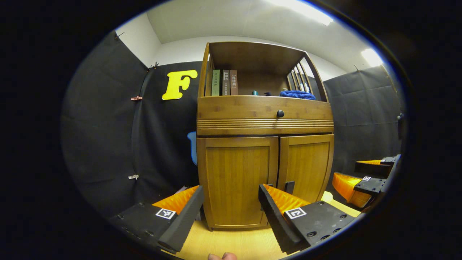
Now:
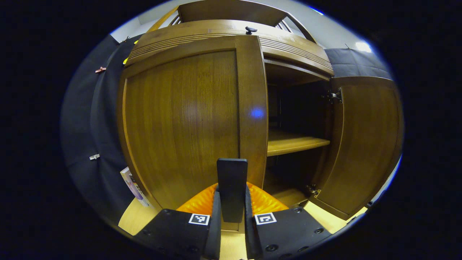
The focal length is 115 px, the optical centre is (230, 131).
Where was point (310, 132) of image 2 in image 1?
hidden
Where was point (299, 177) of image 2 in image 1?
hidden
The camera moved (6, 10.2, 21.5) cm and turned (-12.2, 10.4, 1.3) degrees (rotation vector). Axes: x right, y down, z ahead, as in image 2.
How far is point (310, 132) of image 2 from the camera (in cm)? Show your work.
In image 1: hidden, so can't triangulate
Depth by eye ≈ 33.9 cm
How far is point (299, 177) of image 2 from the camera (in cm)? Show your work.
In image 1: hidden, so can't triangulate
Depth by eye ≈ 40.4 cm
